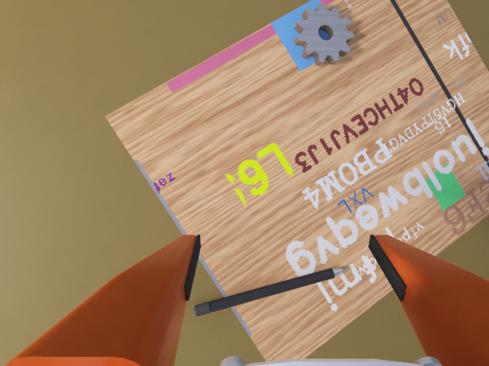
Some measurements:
Q: Move the jaws to point at the gear at (332, 30): how far each way in centimetres?
A: right: 4.6 centimeters; up: 7.9 centimeters
Q: Is the gripper pointing at the point at (305, 118) tightly enough, meaning within 2 centimeters? True or false?
A: false
Q: Q: in the end effector's frame, how should the end effector translate to align with the pen at (266, 291) in centimetres?
A: left: 0.2 centimeters; down: 8.1 centimeters
Q: In the gripper frame, how far must I translate up or down so I'm aligned with the point at (406, 92) in centimetres?
A: up: 3.6 centimeters
Q: How far to the left or right of where the gripper is pointing is the point at (406, 92) in centimetres?
A: right: 10.6 centimeters
Q: How far is the point at (409, 167) from where the fingertips are in centimetres?
A: 16.5 centimeters
